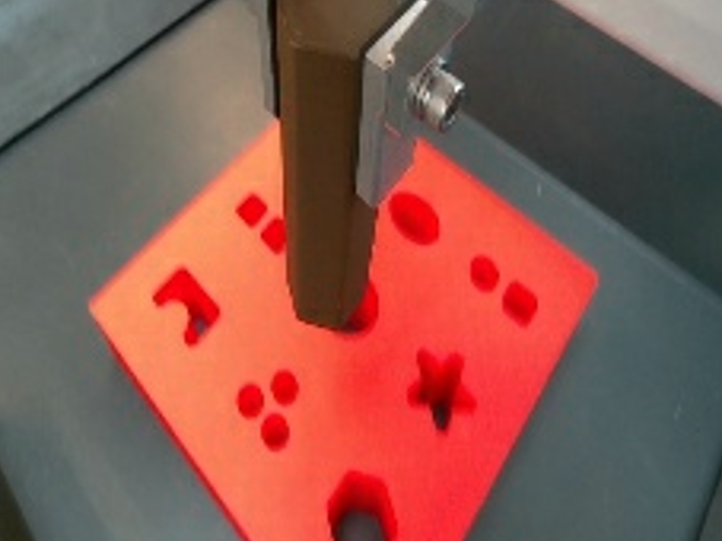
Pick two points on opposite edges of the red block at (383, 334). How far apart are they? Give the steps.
True size ≈ 22.7 cm
Edges: (221, 497), (511, 207)
Apparent size = √((511 − 221)² + (497 − 207)²) = 410 px
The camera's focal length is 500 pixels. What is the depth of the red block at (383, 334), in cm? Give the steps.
Depth = focal length × true size ÷ apparent size = 500 × 22.7 ÷ 410 = 27.7 cm
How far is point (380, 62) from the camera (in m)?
0.11
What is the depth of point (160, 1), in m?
0.51
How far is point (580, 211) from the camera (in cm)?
39.2
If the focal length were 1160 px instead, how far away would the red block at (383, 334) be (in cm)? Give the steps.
Depth = focal length × true size ÷ apparent size = 1160 × 22.7 ÷ 410 = 64.2 cm
